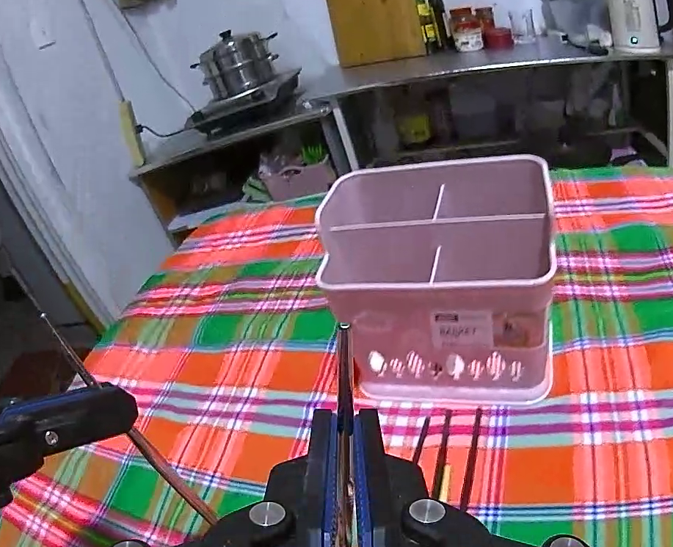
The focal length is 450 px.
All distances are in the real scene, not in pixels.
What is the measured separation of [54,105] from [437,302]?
53.81 inches

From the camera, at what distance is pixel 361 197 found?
1.087 feet

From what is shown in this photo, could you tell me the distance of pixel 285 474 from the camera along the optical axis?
0.09 m

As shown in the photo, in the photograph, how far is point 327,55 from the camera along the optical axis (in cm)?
155.2

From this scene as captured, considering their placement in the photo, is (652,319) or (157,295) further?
(157,295)

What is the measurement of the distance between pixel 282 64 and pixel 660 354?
5.413ft

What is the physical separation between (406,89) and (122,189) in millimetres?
1017

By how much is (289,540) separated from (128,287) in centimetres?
154.5

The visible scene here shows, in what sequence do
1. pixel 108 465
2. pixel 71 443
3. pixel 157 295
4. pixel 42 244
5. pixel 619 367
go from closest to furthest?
pixel 71 443 → pixel 619 367 → pixel 108 465 → pixel 157 295 → pixel 42 244

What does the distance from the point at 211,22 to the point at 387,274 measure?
1652 mm

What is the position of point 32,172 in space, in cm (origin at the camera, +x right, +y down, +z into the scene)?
(-90.5, -32.0, 110.8)

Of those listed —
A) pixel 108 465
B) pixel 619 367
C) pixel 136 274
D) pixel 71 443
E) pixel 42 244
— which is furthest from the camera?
pixel 136 274

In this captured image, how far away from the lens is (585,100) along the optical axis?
1.30 m

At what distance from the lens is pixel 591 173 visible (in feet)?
1.70

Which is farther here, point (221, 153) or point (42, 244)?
point (221, 153)

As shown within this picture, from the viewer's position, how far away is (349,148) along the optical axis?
4.266 feet

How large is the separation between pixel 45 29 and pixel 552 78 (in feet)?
5.48

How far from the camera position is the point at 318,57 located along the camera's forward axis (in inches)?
61.47

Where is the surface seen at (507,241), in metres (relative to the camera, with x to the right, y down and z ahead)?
(0.105, -0.021, 0.265)

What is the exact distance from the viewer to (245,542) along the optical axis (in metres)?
0.07

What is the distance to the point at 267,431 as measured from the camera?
33.1 cm

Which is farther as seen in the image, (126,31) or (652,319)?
(126,31)

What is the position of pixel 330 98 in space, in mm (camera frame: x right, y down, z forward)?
(-17, -493, 1204)
